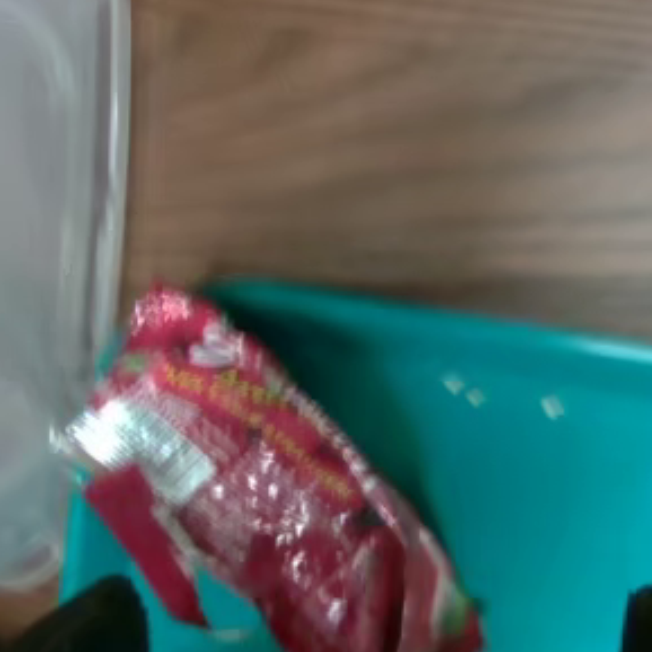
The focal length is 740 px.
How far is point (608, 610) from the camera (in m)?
0.199
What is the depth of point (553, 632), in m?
0.202
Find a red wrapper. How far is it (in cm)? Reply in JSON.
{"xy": [283, 501], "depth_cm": 18.8}
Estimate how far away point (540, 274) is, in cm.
19.5
